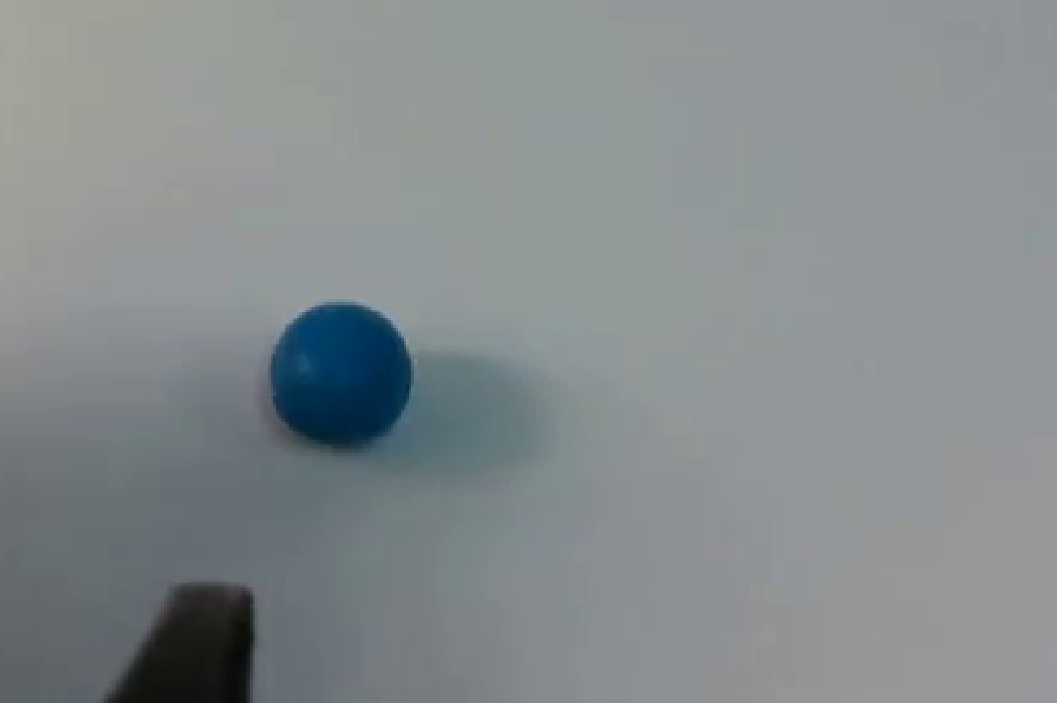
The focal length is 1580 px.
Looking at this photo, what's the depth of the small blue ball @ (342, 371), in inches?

That's 17.2 in.

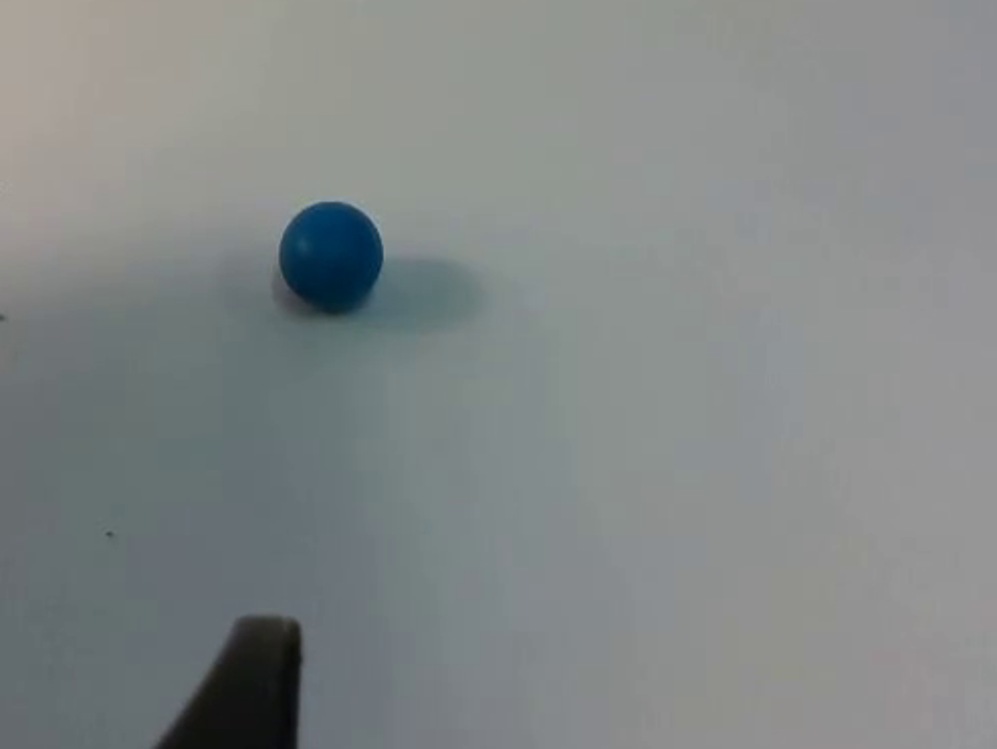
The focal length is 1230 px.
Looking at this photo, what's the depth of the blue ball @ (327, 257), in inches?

That's 18.3 in.

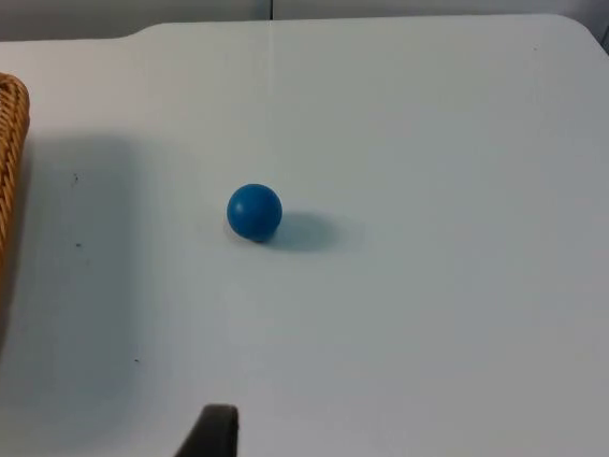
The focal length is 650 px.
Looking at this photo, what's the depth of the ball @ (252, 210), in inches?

That's 18.4 in.

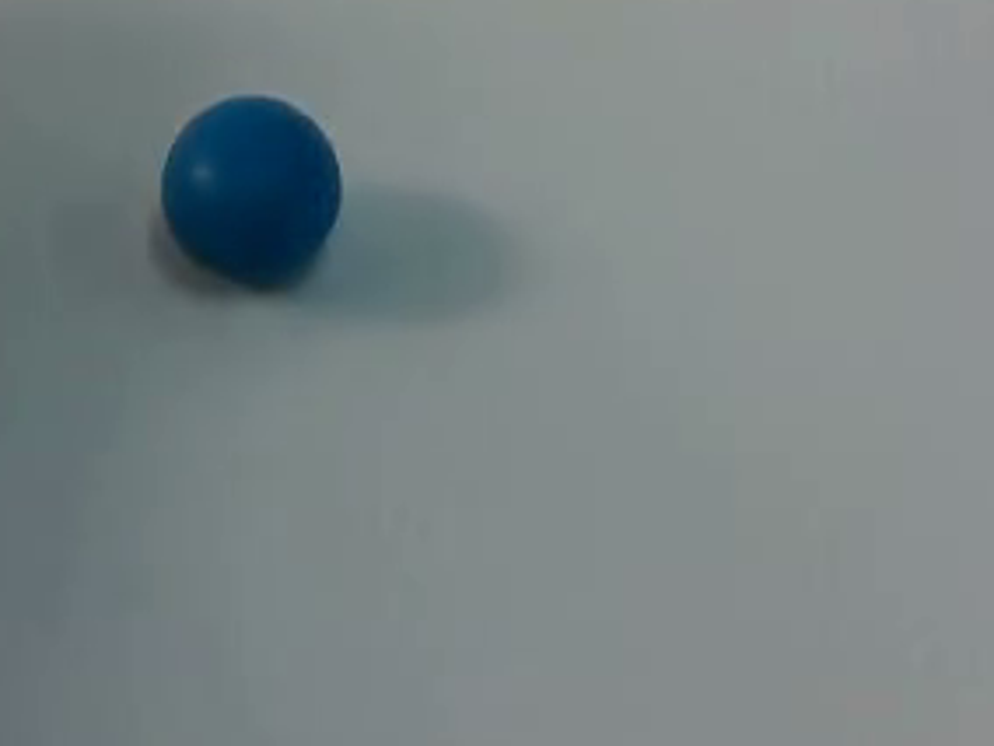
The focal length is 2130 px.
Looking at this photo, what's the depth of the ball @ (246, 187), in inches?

That's 18.3 in.

